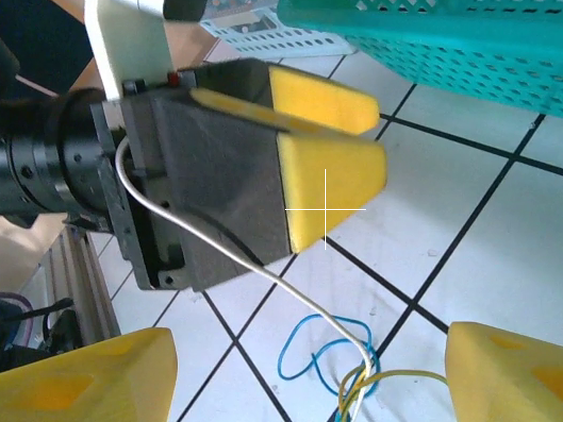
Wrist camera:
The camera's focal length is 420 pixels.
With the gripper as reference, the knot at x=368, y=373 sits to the right.
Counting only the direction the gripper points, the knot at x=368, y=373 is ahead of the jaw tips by 3.5 in.
